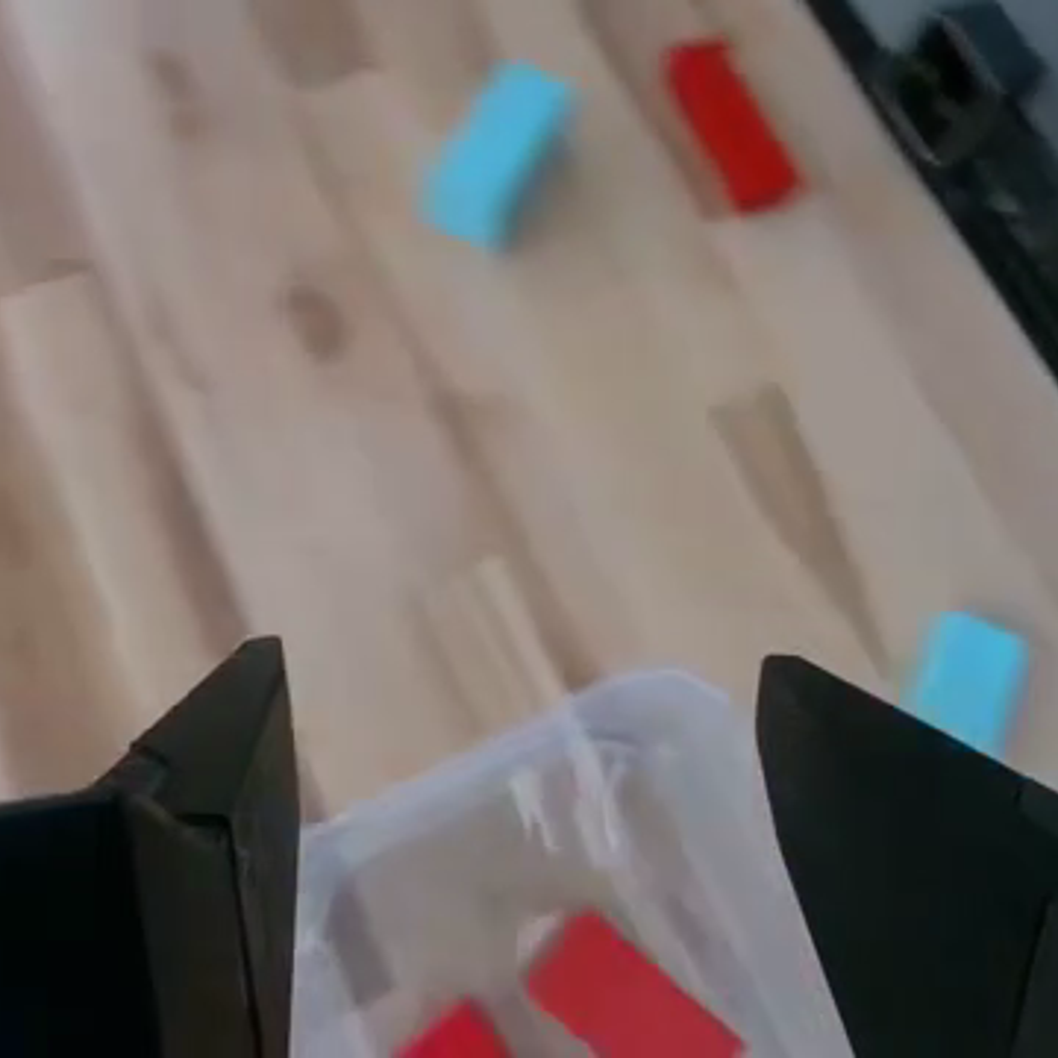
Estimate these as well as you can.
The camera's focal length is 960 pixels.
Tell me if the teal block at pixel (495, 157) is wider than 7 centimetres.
No

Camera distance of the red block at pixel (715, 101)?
Looks like 38.1 centimetres.

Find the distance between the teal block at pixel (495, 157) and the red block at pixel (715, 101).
Somewhere around 10.0 centimetres.

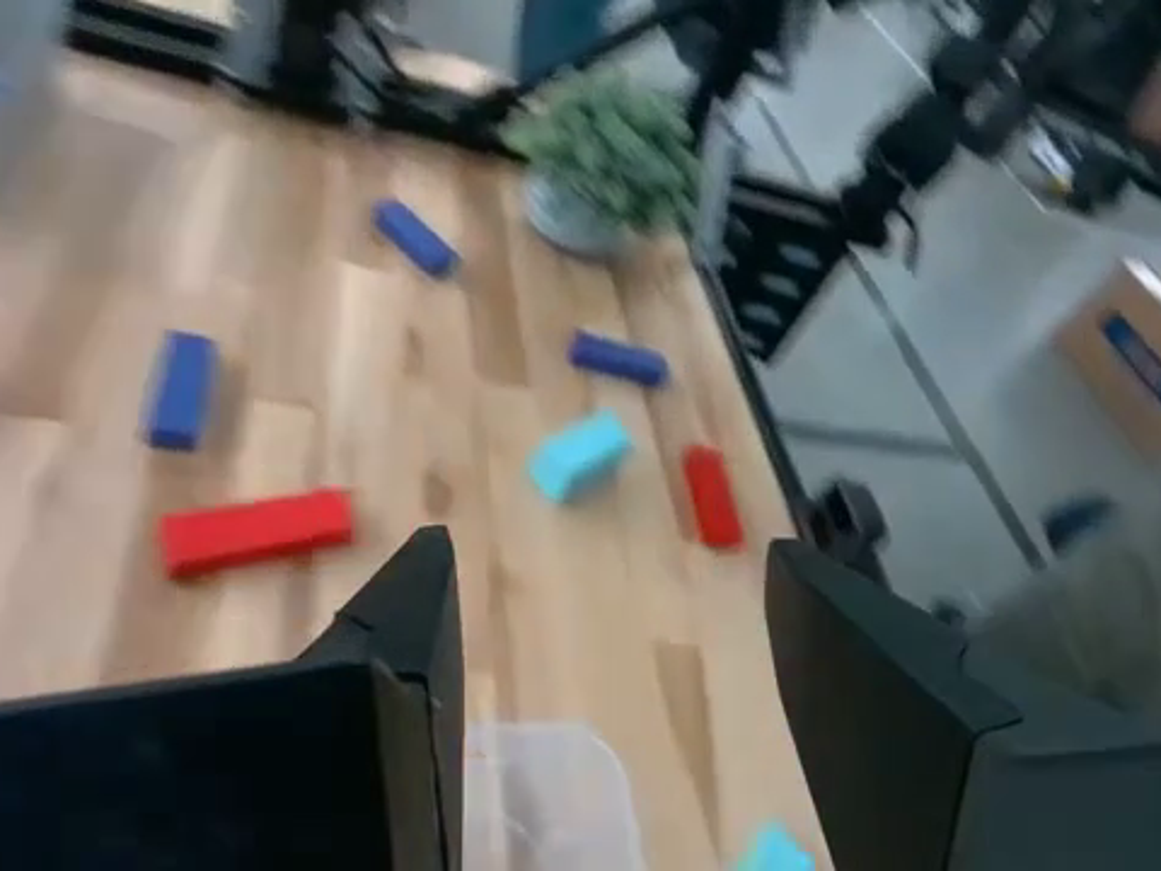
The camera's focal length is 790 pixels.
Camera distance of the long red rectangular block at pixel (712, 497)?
Looks like 52.5 centimetres.

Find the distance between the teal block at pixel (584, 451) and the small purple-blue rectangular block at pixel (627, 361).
Somewhere around 12.3 centimetres.

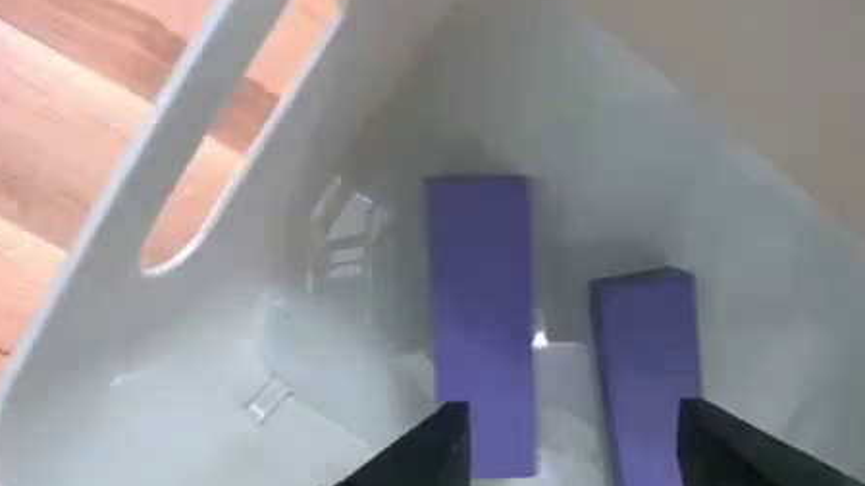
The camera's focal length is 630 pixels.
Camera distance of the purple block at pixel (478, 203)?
Looks like 14.9 centimetres.

